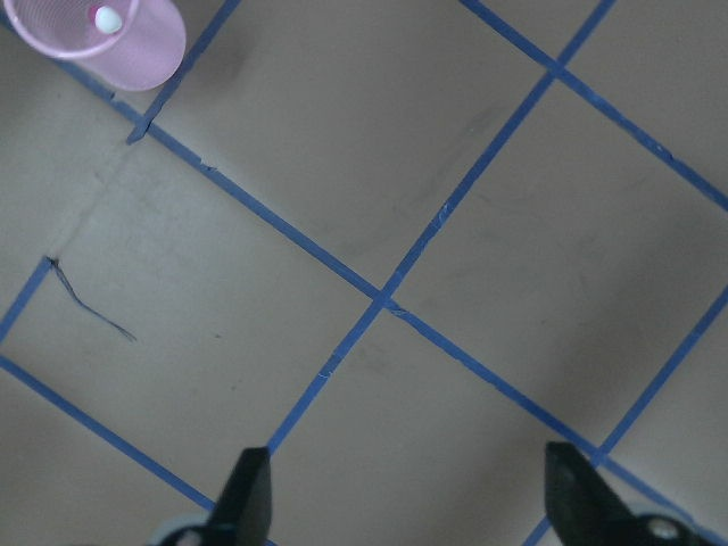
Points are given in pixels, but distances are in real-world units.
Between the spot at <430, 355> and the spot at <578, 352>, the distance is 5.1 in.
The spot at <163, 57> appears at a camera distance of 15.8 in.
The vector from the spot at <60, 381> to the spot at <479, 74> has a length of 17.6 in.
The direct distance between the spot at <419, 327> and the spot at <266, 290> works out to 5.3 in.
